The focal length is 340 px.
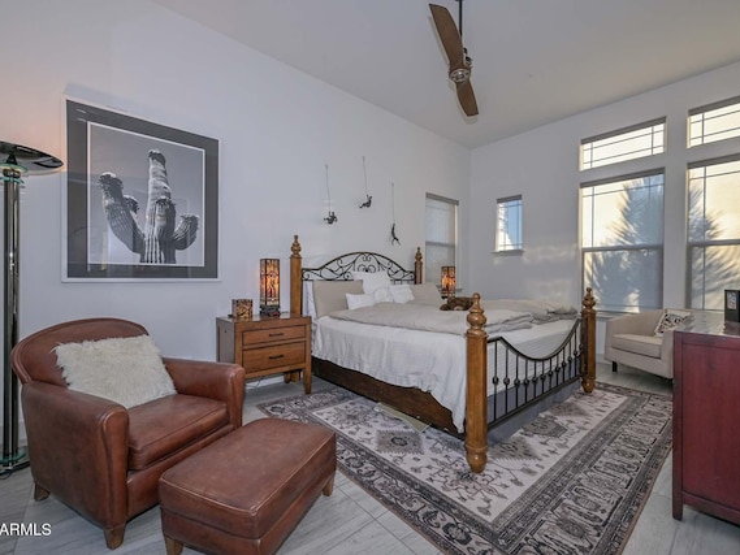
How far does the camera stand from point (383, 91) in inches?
168

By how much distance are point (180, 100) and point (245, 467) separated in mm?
3109

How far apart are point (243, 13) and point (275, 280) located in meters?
2.36

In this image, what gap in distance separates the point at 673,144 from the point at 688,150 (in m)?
0.17

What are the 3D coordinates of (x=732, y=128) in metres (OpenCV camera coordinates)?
(3.92, -1.61, 3.68)

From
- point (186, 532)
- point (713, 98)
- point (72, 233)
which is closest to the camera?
point (186, 532)

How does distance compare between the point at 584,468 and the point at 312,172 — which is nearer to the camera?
the point at 584,468

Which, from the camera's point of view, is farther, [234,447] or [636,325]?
[636,325]

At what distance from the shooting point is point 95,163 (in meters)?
2.64

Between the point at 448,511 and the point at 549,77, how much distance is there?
4.38 m

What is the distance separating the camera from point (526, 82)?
3.99 meters

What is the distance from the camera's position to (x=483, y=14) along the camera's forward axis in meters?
2.93

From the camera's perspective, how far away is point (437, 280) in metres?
5.64

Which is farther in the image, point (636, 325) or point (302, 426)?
point (636, 325)

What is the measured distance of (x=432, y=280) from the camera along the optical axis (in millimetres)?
5553

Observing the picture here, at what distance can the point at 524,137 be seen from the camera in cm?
536

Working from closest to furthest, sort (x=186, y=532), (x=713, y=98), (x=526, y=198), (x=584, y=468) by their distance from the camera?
(x=186, y=532), (x=584, y=468), (x=713, y=98), (x=526, y=198)

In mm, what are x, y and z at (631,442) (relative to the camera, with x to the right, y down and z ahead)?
(1805, 1140, 2361)

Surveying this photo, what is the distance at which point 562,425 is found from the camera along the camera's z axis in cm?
261

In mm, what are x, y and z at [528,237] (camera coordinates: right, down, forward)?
(2471, -627, 5340)

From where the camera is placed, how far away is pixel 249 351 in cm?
297

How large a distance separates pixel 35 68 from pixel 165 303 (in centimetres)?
186

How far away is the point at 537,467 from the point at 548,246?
383 cm
